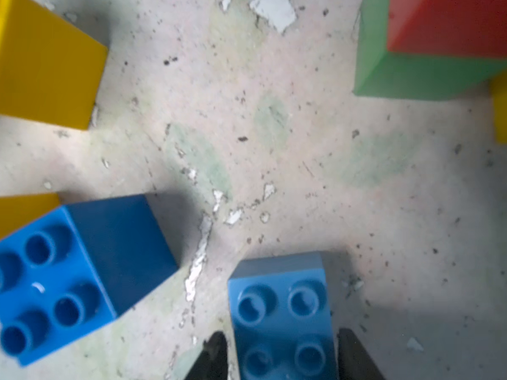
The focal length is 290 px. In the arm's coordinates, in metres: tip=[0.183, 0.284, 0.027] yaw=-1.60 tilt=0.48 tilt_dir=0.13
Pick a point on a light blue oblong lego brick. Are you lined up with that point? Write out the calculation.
Light blue oblong lego brick: at (282, 313)
Going straight down, the gripper lands at: (277, 343)
Gap right in the image ≈ 0.002 m
Gap up in the image ≈ 0.013 m
Image right, in the arm's axes = (cos(yaw), sin(yaw)) = (cos(-1.60), sin(-1.60)) = (-0.029, -1.000)
Image up, in the arm's axes = (-sin(yaw), cos(yaw)) = (1.000, -0.029)
Move = gap right · image right + gap up · image up = 0.002 · (-0.029, -1.000) + 0.013 · (1.000, -0.029) = (0.013, -0.002) m
Goal = tip + move = (0.183, 0.284) + (0.013, -0.002) = (0.196, 0.282) m
Distance to move = √(0.013² + (-0.002)²) = 0.013 m
Lined up (within 0.02 m)? 0.013 < 0.02, so yes
